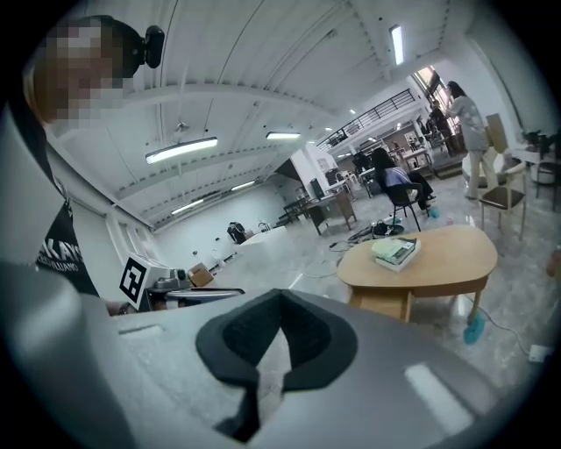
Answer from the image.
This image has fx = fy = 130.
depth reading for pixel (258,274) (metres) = 2.70
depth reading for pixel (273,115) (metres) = 2.46
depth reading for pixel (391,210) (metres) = 2.10
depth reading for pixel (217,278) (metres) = 3.82
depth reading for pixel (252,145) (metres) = 3.38
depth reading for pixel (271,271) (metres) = 2.54
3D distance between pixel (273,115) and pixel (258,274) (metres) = 3.52
